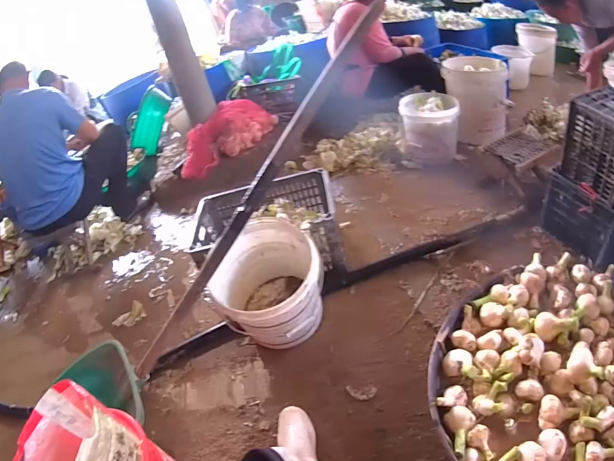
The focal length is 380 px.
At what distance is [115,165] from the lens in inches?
71.17

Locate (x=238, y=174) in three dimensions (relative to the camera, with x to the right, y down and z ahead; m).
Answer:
(-0.330, -0.273, 1.840)

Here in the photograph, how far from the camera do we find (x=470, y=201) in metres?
1.404

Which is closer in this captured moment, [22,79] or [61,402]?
[61,402]

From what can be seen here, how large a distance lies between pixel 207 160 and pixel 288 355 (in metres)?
1.109

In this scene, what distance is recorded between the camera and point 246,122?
74.42 inches

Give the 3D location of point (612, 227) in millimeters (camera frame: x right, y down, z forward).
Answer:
(929, -34, 897)

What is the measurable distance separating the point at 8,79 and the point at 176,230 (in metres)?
1.114

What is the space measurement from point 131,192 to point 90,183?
0.401m

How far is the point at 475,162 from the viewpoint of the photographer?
160.5cm

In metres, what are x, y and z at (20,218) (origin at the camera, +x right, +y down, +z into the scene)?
(-1.327, -0.090, 1.419)

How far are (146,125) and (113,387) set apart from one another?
73.42 inches

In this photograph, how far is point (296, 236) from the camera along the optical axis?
0.998 meters

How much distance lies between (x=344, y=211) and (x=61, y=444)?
123.0 cm

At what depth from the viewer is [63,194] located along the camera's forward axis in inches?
56.96

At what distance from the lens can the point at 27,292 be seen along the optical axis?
5.753 ft

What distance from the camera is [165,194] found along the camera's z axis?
74.64 inches

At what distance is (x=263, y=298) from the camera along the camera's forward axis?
1132 mm

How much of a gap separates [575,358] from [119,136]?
2.041m
